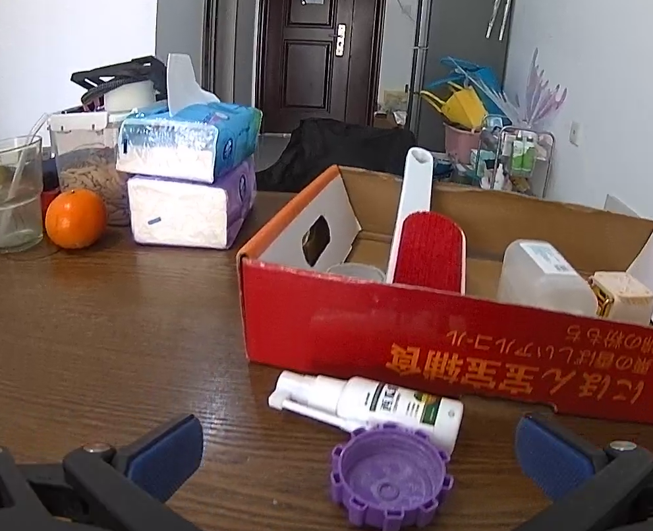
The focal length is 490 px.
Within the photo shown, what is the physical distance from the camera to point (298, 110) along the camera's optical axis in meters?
4.58

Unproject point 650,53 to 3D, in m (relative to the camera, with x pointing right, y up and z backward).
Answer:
(0.935, 0.649, -1.127)

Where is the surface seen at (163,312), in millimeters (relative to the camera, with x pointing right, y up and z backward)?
(-119, -33, -345)

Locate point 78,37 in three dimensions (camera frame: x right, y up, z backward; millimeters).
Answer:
(-1418, 1296, -2324)

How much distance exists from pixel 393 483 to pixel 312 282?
0.11 meters

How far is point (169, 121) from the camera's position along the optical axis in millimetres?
405

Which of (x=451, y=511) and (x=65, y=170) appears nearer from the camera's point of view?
(x=451, y=511)

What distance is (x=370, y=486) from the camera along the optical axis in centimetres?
19.7

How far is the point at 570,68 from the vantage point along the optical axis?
173.2cm

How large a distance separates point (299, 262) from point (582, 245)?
27.9 centimetres

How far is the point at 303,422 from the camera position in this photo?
0.25m

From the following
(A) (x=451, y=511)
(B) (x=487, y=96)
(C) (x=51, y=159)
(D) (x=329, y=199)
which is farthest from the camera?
(B) (x=487, y=96)

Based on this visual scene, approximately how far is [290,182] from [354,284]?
1493mm

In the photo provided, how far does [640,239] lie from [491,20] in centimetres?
271.3

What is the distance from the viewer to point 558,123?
1845 mm

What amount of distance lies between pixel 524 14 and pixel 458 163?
0.96 m

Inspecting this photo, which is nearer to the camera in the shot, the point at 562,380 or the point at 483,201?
the point at 562,380

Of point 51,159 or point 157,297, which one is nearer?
point 157,297

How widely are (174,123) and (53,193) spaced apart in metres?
0.20

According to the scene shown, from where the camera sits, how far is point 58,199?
420mm

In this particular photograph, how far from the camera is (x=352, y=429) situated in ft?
0.75

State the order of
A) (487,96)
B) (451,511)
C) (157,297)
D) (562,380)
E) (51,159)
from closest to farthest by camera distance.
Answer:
(451,511), (562,380), (157,297), (51,159), (487,96)

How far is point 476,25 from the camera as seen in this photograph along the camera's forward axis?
2.62 meters
